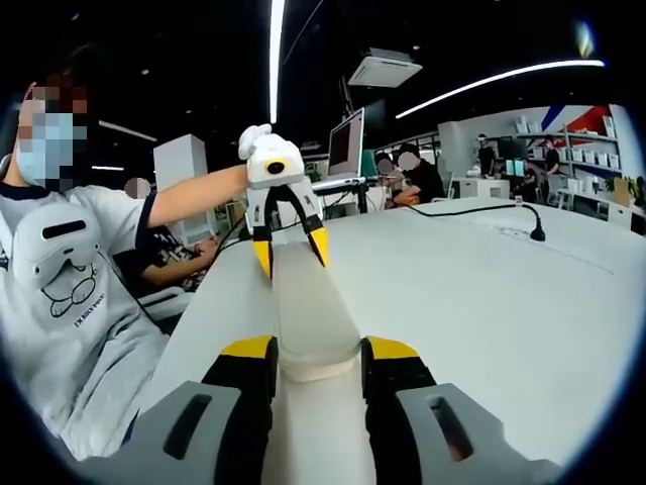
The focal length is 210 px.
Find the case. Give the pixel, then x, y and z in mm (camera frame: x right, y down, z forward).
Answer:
[303, 303], at (-13, 47, 158)

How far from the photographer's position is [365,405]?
96mm

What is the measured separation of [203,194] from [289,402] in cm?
37.4

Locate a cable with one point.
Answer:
[475, 210]

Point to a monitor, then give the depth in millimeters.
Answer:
(348, 137), 719 millimeters

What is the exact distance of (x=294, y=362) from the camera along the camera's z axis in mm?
107

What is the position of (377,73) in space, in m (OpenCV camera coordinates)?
(0.871, -2.591, 2.423)

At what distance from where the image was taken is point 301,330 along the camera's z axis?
12.8 cm

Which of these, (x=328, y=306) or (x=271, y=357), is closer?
(x=271, y=357)

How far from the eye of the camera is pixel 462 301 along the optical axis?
17.1 centimetres

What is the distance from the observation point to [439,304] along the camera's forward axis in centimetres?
17.8

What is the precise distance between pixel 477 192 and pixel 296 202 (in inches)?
135.49

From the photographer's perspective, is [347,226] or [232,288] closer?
[232,288]

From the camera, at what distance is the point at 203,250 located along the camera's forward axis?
37.59 inches

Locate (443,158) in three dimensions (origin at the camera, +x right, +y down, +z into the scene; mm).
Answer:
(3429, -2329, 4869)

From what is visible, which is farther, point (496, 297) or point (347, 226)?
point (347, 226)

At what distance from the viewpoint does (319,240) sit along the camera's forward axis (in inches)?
10.89

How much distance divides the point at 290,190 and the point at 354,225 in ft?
0.955

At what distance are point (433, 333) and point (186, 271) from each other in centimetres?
89.2

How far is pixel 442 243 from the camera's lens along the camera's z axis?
0.336 meters
